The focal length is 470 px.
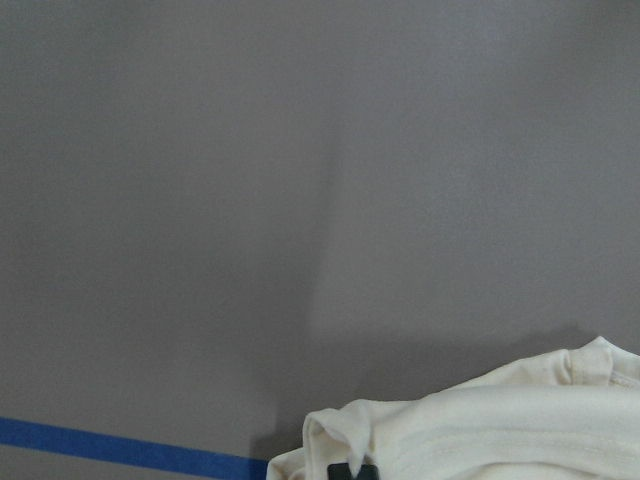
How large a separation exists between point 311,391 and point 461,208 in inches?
4.32

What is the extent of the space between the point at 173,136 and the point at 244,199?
0.138 feet

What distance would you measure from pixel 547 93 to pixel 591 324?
11.8 centimetres

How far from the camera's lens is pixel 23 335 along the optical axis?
0.19 m

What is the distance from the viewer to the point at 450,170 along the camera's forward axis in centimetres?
22.4

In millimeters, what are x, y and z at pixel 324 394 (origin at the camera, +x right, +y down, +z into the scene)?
(2, 65, 200)

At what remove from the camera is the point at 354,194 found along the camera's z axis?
0.22 metres

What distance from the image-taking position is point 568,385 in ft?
0.70

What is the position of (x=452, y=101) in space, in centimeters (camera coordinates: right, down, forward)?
(6.5, -7.0, 23.0)

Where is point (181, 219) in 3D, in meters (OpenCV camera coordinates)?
(-0.060, -0.010, 0.202)

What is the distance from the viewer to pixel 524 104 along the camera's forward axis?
236mm

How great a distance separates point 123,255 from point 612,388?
0.22 meters

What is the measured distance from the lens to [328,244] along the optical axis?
210mm

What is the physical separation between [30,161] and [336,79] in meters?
0.14

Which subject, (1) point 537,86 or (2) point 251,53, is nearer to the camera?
(2) point 251,53

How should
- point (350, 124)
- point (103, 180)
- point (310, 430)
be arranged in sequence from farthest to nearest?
point (350, 124), point (103, 180), point (310, 430)

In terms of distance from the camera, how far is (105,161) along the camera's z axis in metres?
0.20

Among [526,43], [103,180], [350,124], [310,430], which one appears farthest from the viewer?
[526,43]

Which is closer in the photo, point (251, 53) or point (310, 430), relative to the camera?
point (310, 430)

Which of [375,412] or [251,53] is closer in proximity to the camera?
[375,412]

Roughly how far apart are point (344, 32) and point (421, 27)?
0.131 feet

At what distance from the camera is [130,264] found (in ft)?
0.64

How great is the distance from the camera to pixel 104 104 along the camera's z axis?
20.5cm
